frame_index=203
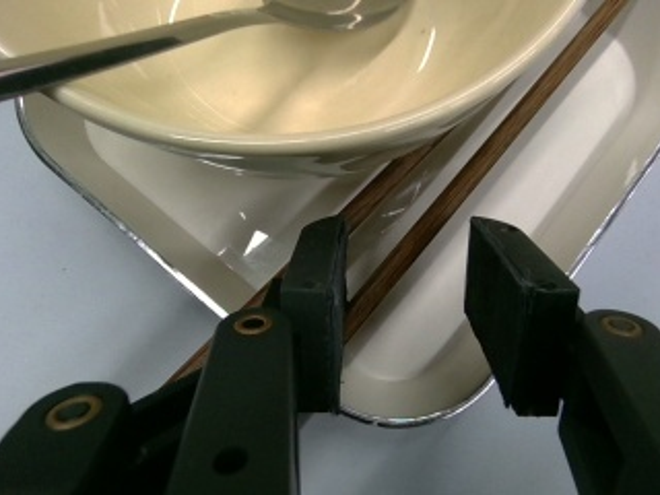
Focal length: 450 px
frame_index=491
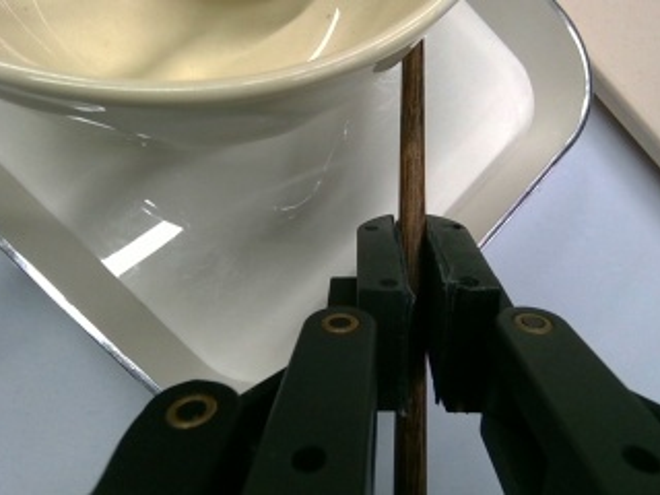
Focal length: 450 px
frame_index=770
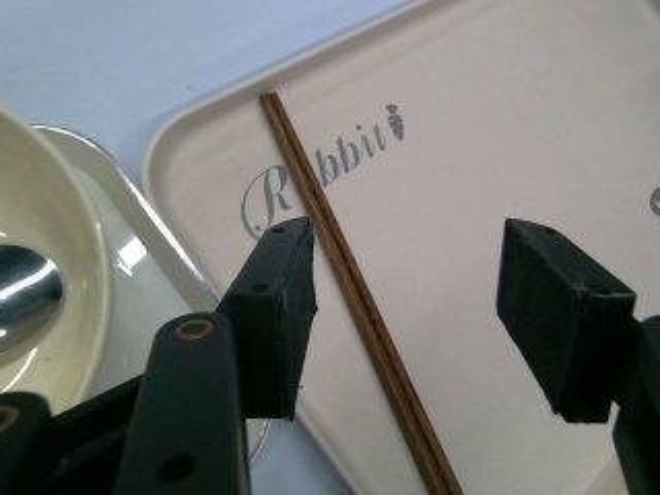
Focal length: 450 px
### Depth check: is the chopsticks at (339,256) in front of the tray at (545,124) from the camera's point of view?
Yes.

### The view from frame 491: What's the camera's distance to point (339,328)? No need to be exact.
Depth: 3 inches.

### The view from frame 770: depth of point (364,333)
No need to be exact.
8 inches from the camera.

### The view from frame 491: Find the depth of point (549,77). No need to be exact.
5 inches, roughly.

